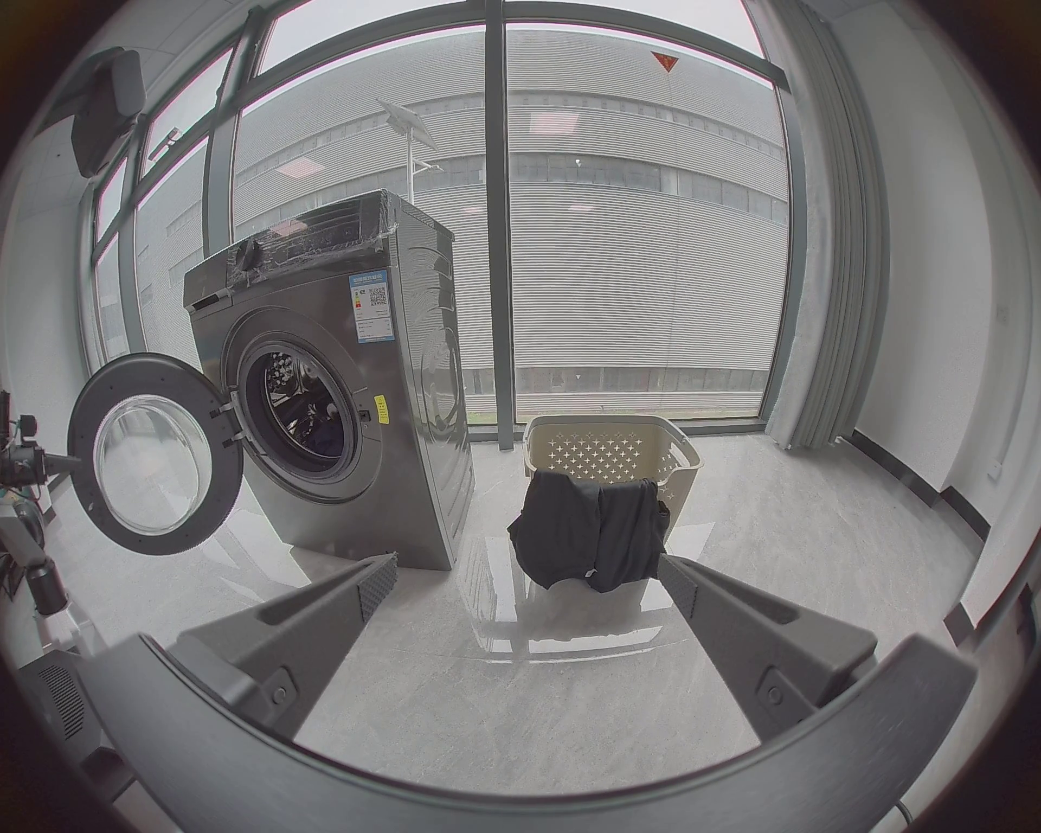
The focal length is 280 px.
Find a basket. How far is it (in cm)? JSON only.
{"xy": [614, 450], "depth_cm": 75.8}
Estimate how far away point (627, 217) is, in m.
0.95
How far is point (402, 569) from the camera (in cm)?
67.5
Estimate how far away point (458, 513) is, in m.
0.76
